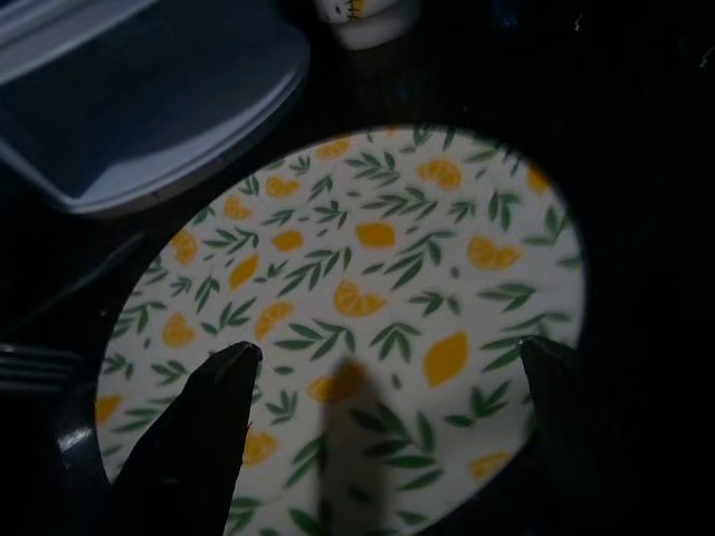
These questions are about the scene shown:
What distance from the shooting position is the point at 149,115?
34.8cm

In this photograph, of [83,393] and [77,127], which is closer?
[83,393]

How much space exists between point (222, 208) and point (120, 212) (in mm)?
95

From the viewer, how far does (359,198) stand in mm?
221

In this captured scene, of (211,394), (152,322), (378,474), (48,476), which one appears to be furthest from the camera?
(152,322)

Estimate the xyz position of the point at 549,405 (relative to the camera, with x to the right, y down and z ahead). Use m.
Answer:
(0.039, 0.028, 0.090)

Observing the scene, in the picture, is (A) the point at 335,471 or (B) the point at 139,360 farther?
(B) the point at 139,360

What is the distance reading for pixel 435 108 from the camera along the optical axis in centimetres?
25.6

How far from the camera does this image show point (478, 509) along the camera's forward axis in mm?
120

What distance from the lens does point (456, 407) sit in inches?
5.40

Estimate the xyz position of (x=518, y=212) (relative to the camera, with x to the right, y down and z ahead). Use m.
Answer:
(0.062, -0.021, 0.174)

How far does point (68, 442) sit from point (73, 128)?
0.744ft

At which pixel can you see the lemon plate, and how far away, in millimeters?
(358, 324), 172 millimeters

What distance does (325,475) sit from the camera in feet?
0.45

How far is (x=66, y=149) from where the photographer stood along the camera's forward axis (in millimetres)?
307

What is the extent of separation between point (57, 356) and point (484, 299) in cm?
20.6

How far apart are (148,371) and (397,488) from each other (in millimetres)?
123

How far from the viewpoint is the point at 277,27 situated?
0.37m
